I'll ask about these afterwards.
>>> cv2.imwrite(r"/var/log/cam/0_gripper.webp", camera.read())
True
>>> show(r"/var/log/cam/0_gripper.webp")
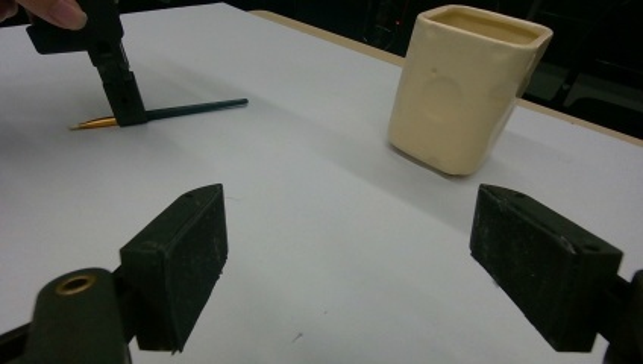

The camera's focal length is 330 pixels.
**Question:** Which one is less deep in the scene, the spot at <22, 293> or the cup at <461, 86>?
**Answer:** spot at <22, 293>

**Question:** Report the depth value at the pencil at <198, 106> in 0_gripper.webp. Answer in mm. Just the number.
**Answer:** 310

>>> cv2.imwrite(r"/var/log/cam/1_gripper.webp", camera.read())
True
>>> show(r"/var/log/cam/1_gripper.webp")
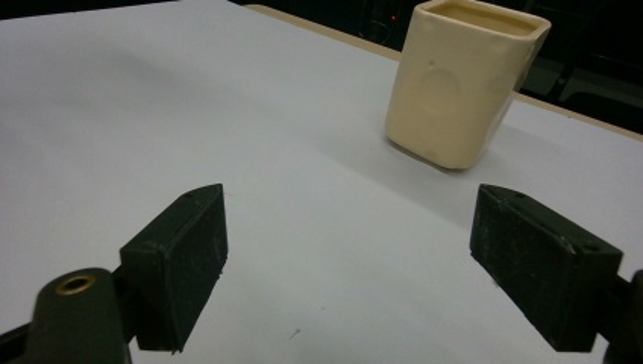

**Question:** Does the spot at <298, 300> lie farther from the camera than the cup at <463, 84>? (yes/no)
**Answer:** No.

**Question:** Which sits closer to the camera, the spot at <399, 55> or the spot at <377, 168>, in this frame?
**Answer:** spot at <377, 168>

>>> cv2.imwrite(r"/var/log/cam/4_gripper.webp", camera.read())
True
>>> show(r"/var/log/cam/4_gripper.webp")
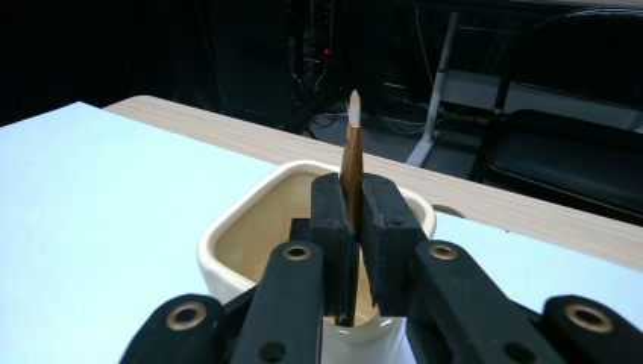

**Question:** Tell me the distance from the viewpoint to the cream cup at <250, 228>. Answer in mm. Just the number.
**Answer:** 155

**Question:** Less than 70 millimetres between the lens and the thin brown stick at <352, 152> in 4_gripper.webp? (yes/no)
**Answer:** No.

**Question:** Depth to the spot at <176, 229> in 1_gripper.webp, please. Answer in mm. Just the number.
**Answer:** 70

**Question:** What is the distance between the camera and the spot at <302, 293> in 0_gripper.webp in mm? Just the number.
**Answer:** 179

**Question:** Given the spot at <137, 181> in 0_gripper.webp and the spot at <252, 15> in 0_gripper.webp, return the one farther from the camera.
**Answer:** spot at <252, 15> in 0_gripper.webp

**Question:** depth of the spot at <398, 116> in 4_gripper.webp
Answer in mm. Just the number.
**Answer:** 1954

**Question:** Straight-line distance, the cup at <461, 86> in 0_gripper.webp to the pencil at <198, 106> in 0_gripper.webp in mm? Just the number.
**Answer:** 228

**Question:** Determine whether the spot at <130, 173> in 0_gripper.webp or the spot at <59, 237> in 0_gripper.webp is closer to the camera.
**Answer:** spot at <59, 237> in 0_gripper.webp

